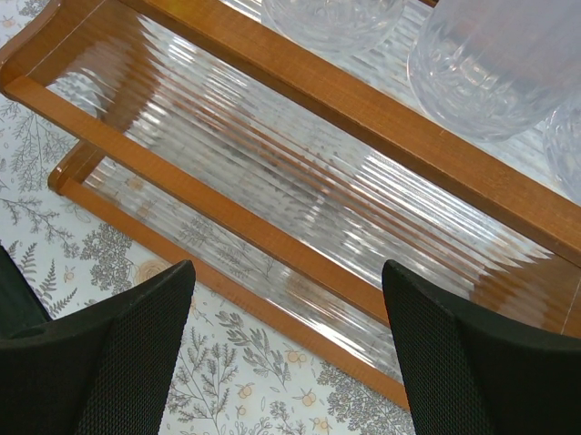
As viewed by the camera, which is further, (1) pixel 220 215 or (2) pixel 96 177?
(2) pixel 96 177

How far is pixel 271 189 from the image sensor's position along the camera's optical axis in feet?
1.460

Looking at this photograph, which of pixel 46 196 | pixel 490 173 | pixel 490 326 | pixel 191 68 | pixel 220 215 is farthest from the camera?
pixel 191 68

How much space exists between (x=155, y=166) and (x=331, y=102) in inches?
6.85

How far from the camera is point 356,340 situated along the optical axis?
403 millimetres

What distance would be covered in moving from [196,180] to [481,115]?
0.643 feet

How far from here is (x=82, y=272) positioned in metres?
0.396

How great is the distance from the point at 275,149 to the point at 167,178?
21.3 cm

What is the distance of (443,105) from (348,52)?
0.048 m

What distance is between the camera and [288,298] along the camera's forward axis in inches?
16.11

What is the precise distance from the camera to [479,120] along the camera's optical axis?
15.2 centimetres

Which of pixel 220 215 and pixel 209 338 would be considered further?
pixel 209 338

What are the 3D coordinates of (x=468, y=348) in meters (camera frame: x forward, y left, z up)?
(0.076, -0.038, -0.028)

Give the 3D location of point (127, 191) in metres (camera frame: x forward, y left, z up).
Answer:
(0.427, 0.194, 0.031)

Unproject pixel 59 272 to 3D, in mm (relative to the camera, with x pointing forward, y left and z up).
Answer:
(394, 257, -61)

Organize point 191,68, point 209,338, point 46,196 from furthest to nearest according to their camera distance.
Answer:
point 191,68 → point 46,196 → point 209,338

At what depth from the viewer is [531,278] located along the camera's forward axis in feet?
1.139

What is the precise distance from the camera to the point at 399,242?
44.3 centimetres

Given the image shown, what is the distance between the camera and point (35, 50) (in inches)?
11.25

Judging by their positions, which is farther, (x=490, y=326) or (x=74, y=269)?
(x=74, y=269)

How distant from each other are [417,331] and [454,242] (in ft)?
1.259

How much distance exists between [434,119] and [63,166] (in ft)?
1.274

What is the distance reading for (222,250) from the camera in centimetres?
41.8
